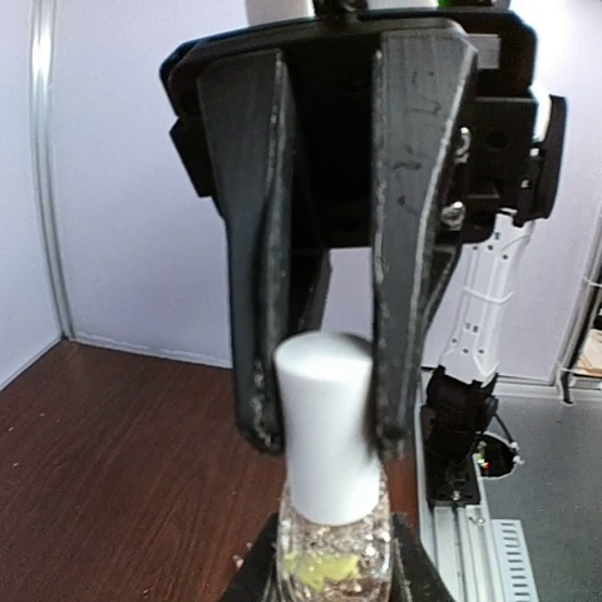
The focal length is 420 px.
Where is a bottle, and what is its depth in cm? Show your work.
Position in the image: (334, 539)
Edge pixels: (287, 467), (381, 466)
Size in pixels = √((381 − 287)² + (467 − 466)²) = 94 px
Actual size ≈ 1.5 cm
Depth = focal length × actual size ÷ size in pixels = 420 × 1.5 ÷ 94 = 6.7 cm
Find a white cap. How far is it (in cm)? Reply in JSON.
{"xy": [322, 366], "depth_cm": 5.8}
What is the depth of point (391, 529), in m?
0.071
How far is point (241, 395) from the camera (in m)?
0.061
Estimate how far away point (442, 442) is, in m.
0.523
